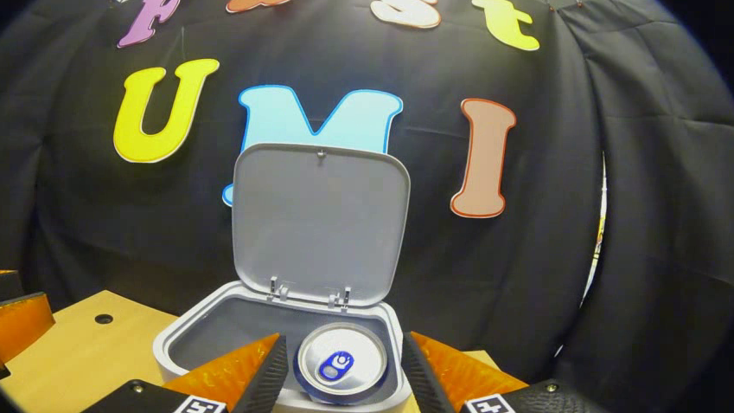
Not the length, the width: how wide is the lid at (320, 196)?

19.2cm

